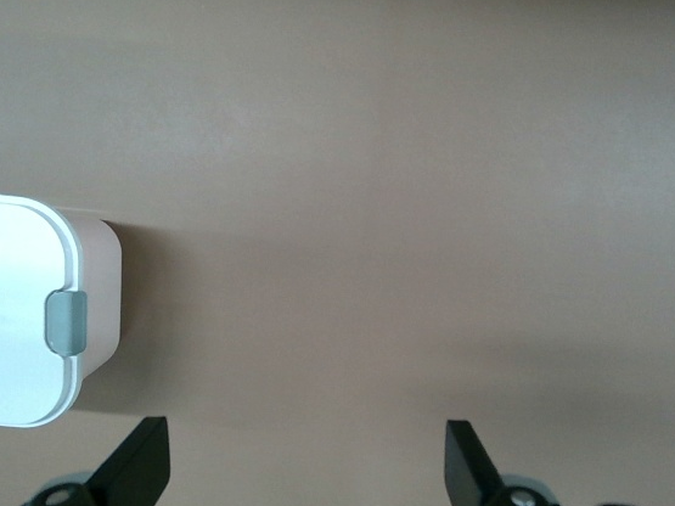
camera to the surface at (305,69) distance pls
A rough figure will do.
0.57 metres
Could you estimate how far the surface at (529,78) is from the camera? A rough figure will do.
0.56 metres
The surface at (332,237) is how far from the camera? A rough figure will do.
0.59 metres
